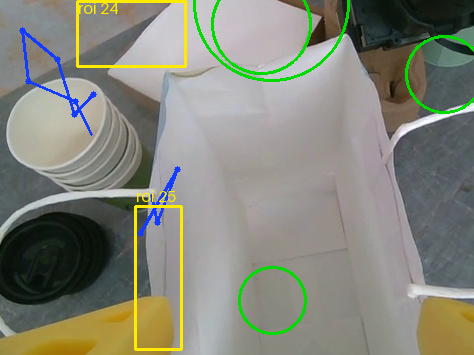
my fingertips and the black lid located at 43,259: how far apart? around 42.0 centimeters
